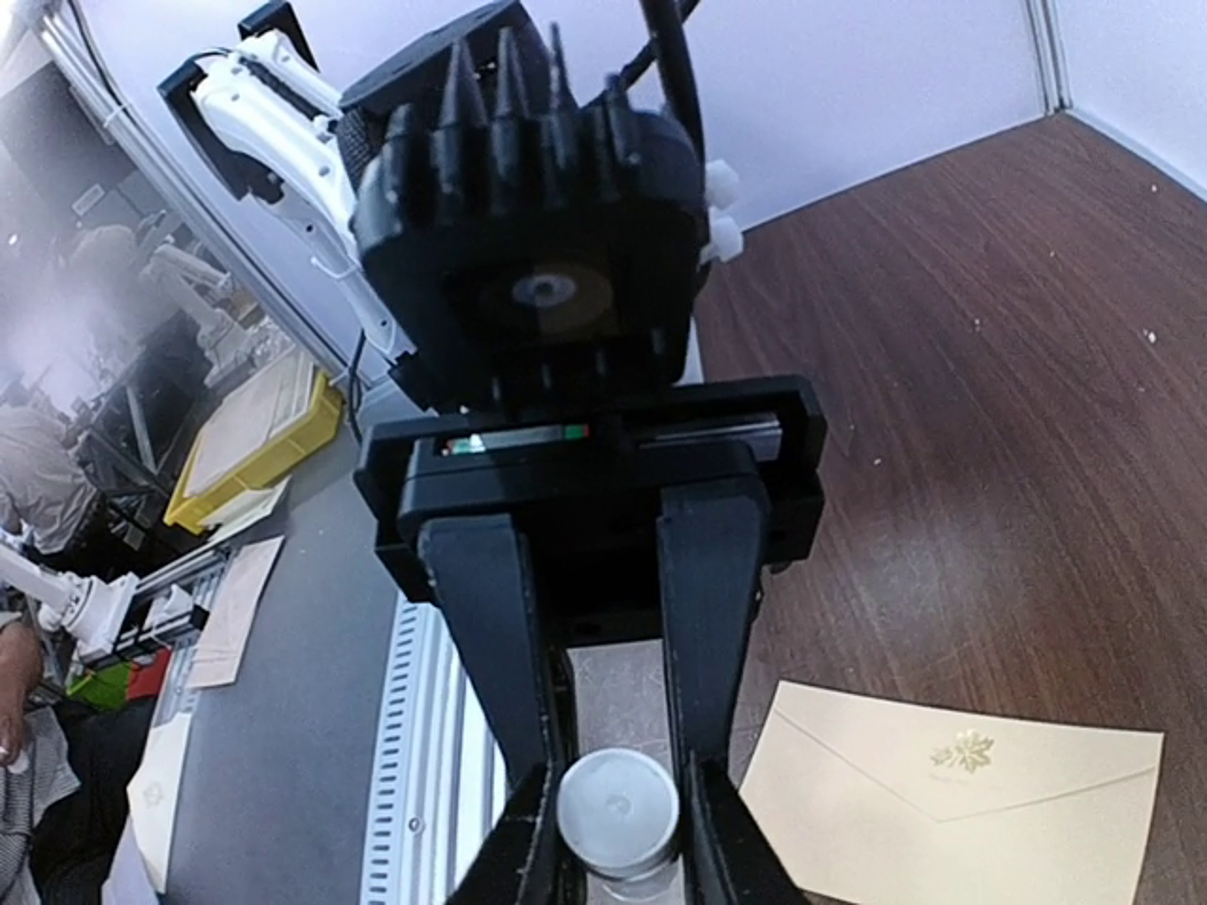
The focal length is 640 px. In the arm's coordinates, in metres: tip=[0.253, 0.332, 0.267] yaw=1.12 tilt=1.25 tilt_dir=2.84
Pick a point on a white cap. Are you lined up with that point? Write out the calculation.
White cap: at (617, 800)
Going straight down, the gripper lands at: (623, 790)
Offset right in the image ≈ 0.004 m
Offset up in the image ≈ -0.005 m
Image right, in the arm's axes = (cos(yaw), sin(yaw)) = (cos(1.12), sin(1.12)) = (0.436, 0.900)
Image up, in the arm's axes = (-sin(yaw), cos(yaw)) = (-0.900, 0.436)
Move = offset right * image right + offset up * image up = 0.004 * (0.436, 0.900) + (-0.005) * (-0.900, 0.436) = (0.006, 0.001) m
New position = tip + move = (0.253, 0.332) + (0.006, 0.001) = (0.259, 0.333) m
Length of the move = sqrt(0.006^2 + 0.001^2) = 0.006 m
Lined up (within 0.02 m)? 0.006 < 0.02, so yes
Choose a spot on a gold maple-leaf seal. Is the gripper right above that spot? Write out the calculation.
Gold maple-leaf seal: at (966, 755)
Going straight down, the gripper lands at: (623, 790)
Offset right in the image ≈ 0.073 m
Offset up in the image ≈ 0.052 m
Image right, in the arm's axes = (cos(yaw), sin(yaw)) = (cos(1.12), sin(1.12)) = (0.436, 0.900)
Image up, in the arm's axes = (-sin(yaw), cos(yaw)) = (-0.900, 0.436)
Move = offset right * image right + offset up * image up = 0.073 * (0.436, 0.900) + 0.052 * (-0.900, 0.436) = (-0.015, 0.088) m
New position = tip + move = (0.253, 0.332) + (-0.015, 0.088) = (0.238, 0.420) m
Length of the move = sqrt((-0.015)^2 + 0.088^2) = 0.089 m
Lined up (within 0.02 m)? 0.089 >= 0.02, so no
